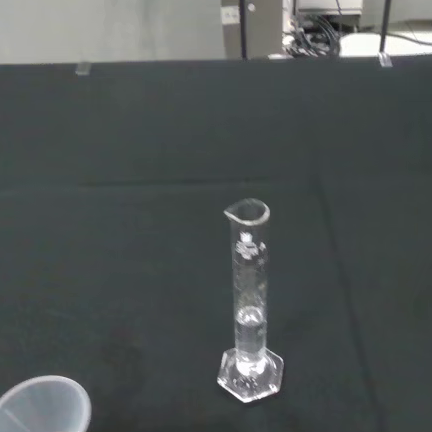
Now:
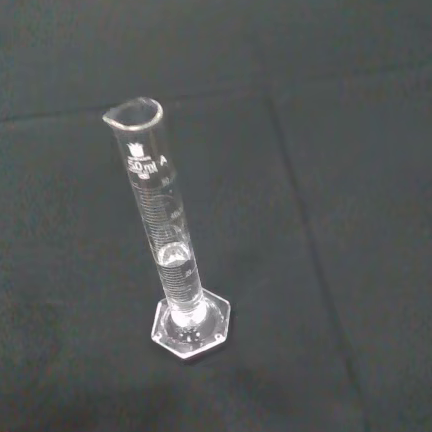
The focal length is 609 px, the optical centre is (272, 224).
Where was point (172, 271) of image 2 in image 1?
[247, 329]
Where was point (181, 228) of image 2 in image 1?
[261, 296]
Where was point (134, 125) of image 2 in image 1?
[247, 220]
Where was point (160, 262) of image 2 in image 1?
[239, 320]
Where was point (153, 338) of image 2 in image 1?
[219, 382]
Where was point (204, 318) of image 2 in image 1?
[262, 370]
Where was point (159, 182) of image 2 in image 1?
[256, 262]
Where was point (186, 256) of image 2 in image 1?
[259, 318]
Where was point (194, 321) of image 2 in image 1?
[256, 372]
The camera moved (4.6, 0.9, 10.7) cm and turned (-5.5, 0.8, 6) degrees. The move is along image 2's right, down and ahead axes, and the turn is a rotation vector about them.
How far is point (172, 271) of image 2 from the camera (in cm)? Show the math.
Match in image 1: (247, 329)
Lens distortion: small
With the camera's turn undone = (247, 329) rotated by (5.5, -0.8, -6) degrees = (247, 272)
Shift in x = 247 − 172 = 75 px
Pixels from centre = 247 − 272 = -25 px
Depth = (focal length × move right − pixels from centre × move ahead) / shift = (609 × 4.6 − (-25) × 10.7) / 75 = (2801.4 − (-267.5)) / 75 = 3068.9 / 75 = 40.9 cm
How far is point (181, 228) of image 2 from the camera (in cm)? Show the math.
Match in image 1: (261, 296)
Lens distortion: small
With the camera's turn undone = (261, 296) rotated by (5.5, -0.8, -6) degrees = (257, 239)
Shift in x = 257 − 181 = 76 px
Pixels from centre = 257 − 272 = -15 px
Depth = (focal length × move right − pixels from centre × move ahead) / shift = (609 × 4.6 − (-15) × 10.7) / 76 = (2801.4 − (-160.5)) / 76 = 2961.9 / 76 = 39.0 cm
